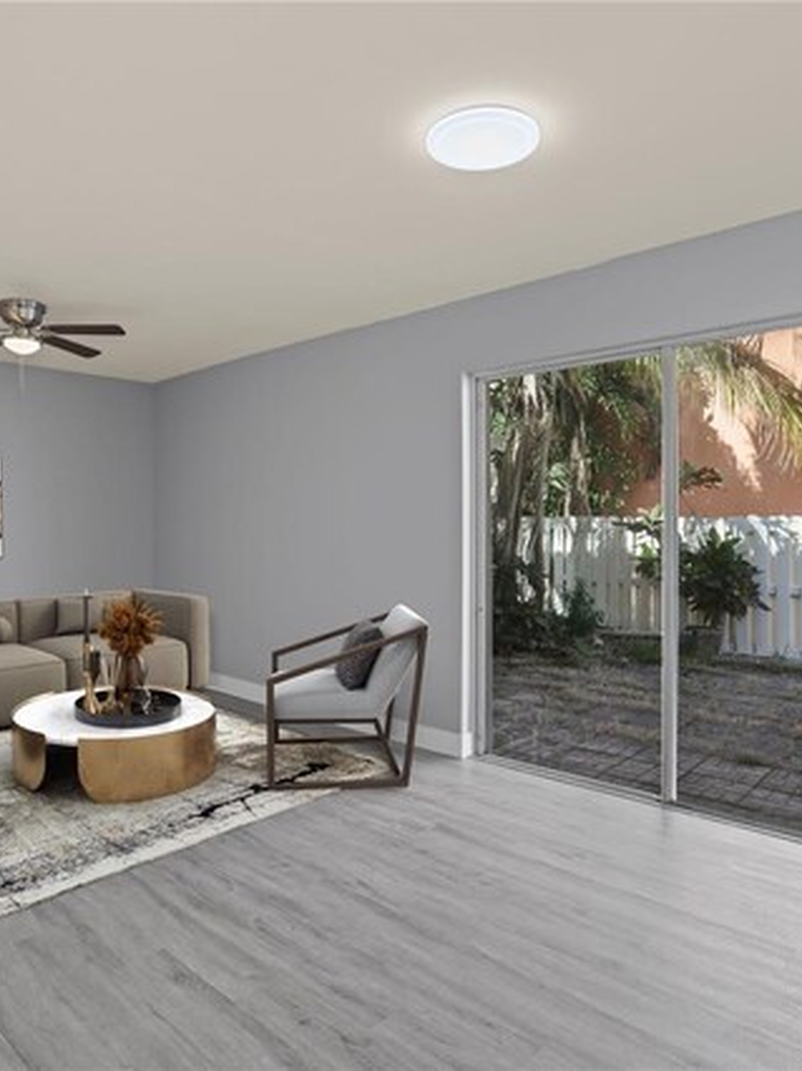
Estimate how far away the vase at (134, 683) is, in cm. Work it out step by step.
Endpoints: (129, 654), (134, 714)
True size ≈ 31.2 cm
Apparent size = √((134 − 129)² + (714 − 654)²) = 60 px
Focal length ≈ 780 px
Distance = focal length × true size ÷ apparent size = 780 × 31.2 ÷ 60 = 405.6 cm
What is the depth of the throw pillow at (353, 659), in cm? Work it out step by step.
Endpoints: (372, 619), (345, 689)
True size ≈ 39.8 cm
Apparent size = √((372 − 345)² + (689 − 619)²) = 75 px
Distance = focal length × true size ÷ apparent size = 780 × 39.8 ÷ 75 = 413.9 cm
